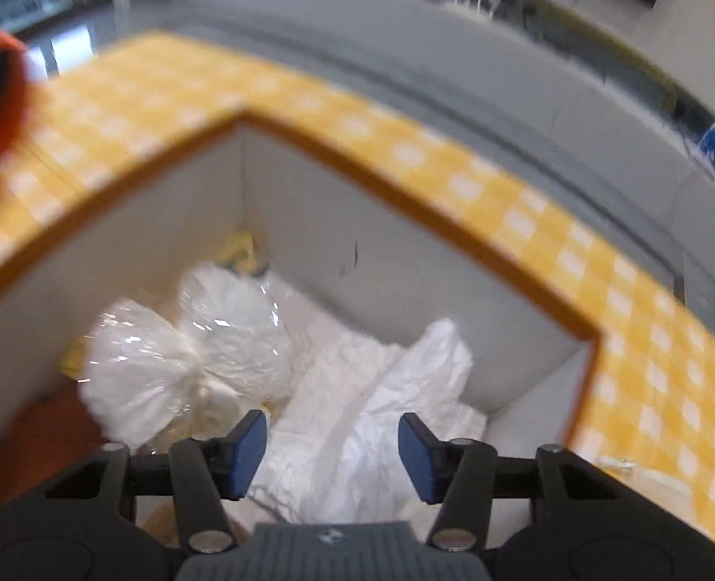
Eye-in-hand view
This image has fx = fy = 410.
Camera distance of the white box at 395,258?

20.6 cm

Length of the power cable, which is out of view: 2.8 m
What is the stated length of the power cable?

The stated length of the power cable is 2.8 m.

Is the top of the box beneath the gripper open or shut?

The top of the box is open.

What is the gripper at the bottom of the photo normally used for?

It is normally used for grasping and holding objects.

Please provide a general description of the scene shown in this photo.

A dark gripper with two blue-tipped fingers is positioned over a box with pale inner walls and a brown rim. The box holds crumpled white material and a bunched piece of clear plastic, among other items. Around it is a yellow and white checkered surface, with a blurred grey background beyond.

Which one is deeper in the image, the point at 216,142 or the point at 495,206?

the point at 495,206

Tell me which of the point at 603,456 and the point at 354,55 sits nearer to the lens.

the point at 603,456

